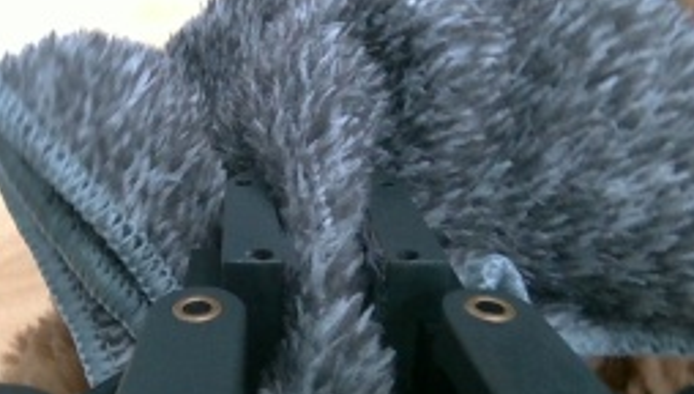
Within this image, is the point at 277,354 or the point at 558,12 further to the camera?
the point at 558,12

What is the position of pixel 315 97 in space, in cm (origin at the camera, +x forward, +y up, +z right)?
(10.1, 1.7, -0.6)

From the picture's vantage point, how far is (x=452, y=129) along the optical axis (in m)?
0.114

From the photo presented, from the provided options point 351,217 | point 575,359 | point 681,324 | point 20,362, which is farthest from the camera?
point 20,362

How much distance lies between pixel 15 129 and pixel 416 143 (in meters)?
0.075

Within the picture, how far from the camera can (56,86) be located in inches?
4.25

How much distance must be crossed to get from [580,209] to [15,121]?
4.09 inches

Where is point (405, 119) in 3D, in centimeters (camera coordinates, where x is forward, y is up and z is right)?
(11.5, 1.5, 1.1)

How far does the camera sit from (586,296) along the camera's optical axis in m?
0.119

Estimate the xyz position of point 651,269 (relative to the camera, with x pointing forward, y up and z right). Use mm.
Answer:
(109, -13, 52)

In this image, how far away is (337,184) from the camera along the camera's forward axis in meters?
0.094

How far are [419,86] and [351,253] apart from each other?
0.129 ft

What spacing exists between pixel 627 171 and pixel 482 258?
3.0cm

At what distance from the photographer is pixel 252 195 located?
99 mm

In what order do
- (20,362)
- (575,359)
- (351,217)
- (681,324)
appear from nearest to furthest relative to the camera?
(575,359)
(351,217)
(681,324)
(20,362)

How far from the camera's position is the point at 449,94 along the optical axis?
112 millimetres

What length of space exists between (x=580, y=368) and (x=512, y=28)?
6.8 centimetres

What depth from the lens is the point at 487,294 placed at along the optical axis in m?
0.082

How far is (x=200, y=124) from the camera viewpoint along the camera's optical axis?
4.62 inches

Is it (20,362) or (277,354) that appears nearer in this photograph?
(277,354)

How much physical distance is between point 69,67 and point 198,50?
2.7 centimetres

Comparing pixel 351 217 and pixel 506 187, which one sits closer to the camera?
pixel 351 217

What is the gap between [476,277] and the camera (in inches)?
4.64
